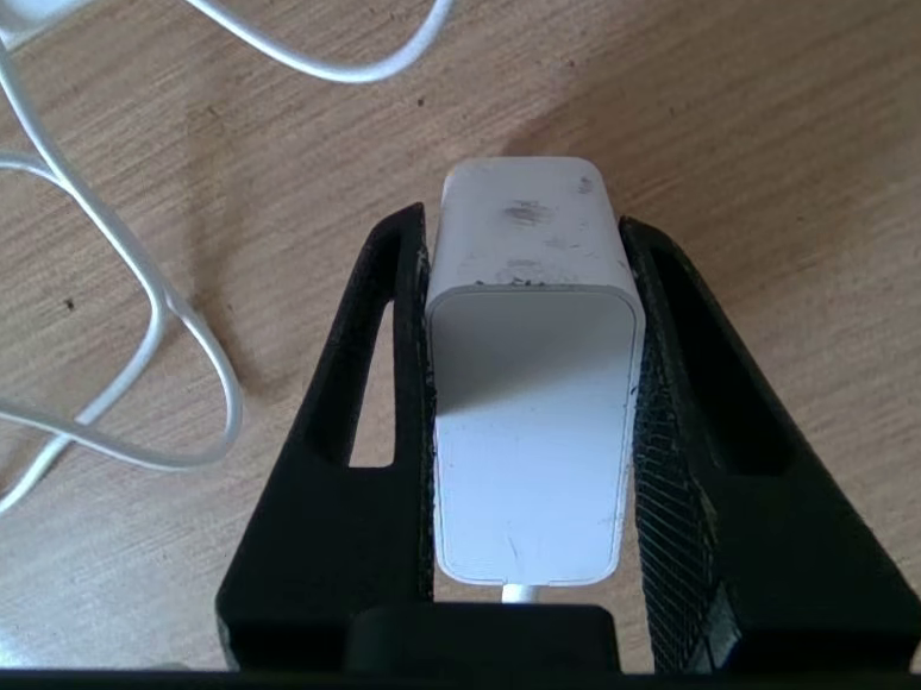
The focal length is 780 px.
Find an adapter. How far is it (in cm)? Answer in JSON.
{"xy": [533, 356], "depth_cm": 10.4}
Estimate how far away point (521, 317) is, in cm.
10.2
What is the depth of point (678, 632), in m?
0.08
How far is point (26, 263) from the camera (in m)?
0.16
